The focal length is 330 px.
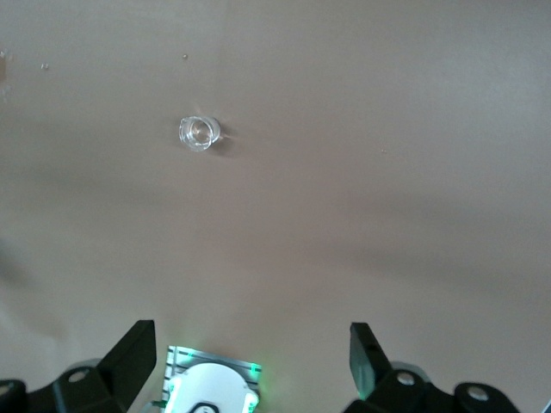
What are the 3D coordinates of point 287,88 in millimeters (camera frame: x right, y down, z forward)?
(14, -181, 501)

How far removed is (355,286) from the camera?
0.61m

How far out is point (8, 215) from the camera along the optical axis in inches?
23.98

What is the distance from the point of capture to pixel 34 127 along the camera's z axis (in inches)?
21.63

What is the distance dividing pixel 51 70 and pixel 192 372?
60.3 centimetres

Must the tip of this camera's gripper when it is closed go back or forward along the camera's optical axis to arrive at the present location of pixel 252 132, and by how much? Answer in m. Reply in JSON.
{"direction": "forward", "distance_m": 0.364}

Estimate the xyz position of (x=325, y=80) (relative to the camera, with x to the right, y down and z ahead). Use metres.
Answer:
(0.072, -0.190, 0.495)

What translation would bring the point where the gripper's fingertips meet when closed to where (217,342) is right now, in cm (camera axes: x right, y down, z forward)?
(-11.2, 21.6, 51.4)

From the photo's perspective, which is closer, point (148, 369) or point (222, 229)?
point (148, 369)

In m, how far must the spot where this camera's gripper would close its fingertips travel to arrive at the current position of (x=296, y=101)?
0.41

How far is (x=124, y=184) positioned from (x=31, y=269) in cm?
28.1

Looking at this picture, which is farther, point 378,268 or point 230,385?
point 230,385

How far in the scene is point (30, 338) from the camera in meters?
0.70

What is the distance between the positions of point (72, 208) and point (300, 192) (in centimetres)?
41.0

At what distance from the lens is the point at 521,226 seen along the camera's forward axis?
1.806 ft

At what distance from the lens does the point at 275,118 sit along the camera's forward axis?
51.8 cm

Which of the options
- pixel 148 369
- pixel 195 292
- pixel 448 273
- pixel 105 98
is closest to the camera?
pixel 148 369

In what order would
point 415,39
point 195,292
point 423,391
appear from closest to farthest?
point 423,391, point 415,39, point 195,292

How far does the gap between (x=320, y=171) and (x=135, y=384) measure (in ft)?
1.48

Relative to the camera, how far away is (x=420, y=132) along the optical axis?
511 mm

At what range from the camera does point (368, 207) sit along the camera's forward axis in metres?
0.56

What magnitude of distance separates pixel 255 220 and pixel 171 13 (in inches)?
13.39

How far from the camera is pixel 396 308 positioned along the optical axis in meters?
0.62

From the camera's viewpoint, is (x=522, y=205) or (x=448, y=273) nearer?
(x=522, y=205)

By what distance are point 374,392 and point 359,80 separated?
0.47 m

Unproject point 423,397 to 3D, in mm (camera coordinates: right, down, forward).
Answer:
(43, 56, 97)

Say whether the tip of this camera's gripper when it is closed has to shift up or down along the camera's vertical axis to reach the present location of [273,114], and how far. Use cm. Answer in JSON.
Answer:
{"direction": "up", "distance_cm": 20.5}
